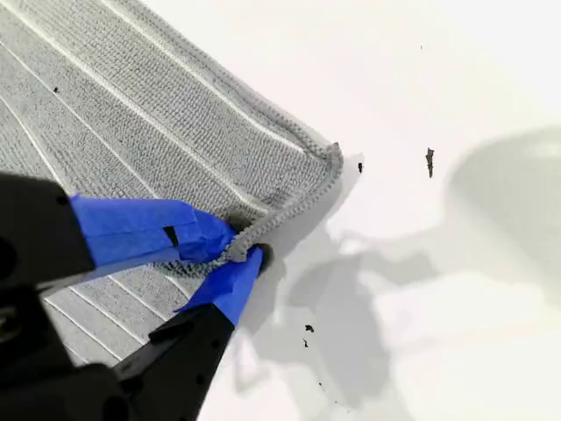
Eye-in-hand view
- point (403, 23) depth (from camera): 12.0 cm
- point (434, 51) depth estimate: 11.9 cm
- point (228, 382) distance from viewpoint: 21.7 cm
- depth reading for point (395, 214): 14.3 cm
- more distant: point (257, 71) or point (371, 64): Point (257, 71)
